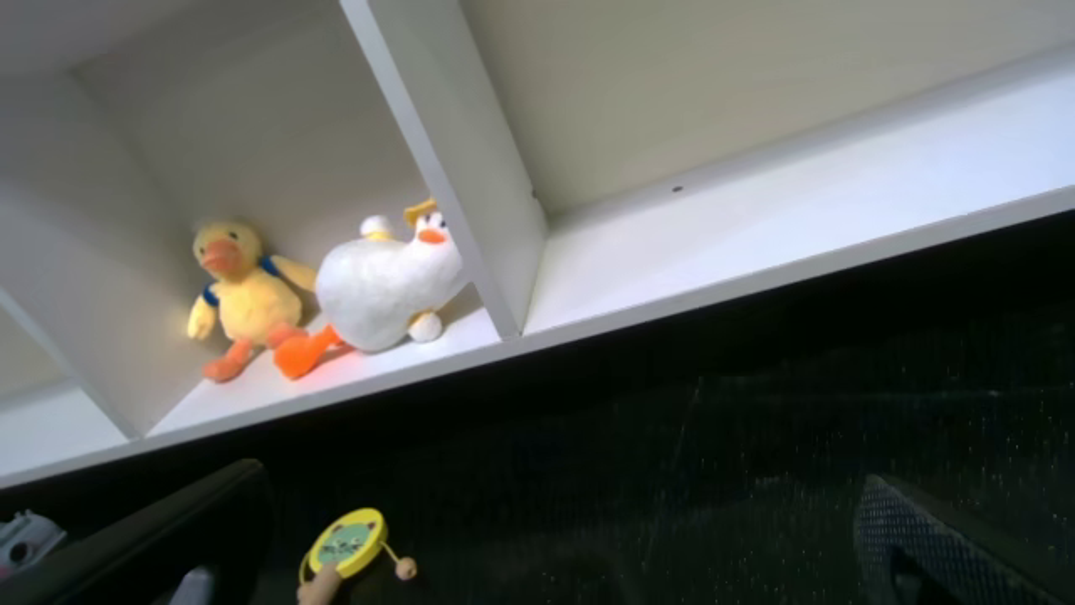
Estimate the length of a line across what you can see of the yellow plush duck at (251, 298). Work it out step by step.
True size ~ 10.7 cm
Edges: (247, 362), (256, 235)
Size in pixels = sqrt((256 - 247)**2 + (362 - 235)**2) = 127 px
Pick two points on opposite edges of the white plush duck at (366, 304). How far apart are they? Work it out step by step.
True size ~ 7.3 cm
Edges: (347, 242), (380, 348)
Size in pixels = sqrt((380 - 347)**2 + (348 - 242)**2) = 111 px
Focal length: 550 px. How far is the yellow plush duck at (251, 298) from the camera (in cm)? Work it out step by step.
Depth = focal length * true size / size in pixels = 550 * 10.7 / 127 = 46.3 cm
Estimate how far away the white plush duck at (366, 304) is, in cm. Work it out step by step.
Depth = focal length * true size / size in pixels = 550 * 7.3 / 111 = 36.2 cm
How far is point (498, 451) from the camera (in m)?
0.386
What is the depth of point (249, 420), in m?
0.387
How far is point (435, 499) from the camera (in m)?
0.368
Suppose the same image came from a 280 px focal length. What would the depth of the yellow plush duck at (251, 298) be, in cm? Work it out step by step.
Depth = focal length * true size / size in pixels = 280 * 10.7 / 127 = 23.6 cm
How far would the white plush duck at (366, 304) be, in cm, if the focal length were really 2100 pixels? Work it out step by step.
Depth = focal length * true size / size in pixels = 2100 * 7.3 / 111 = 138.1 cm
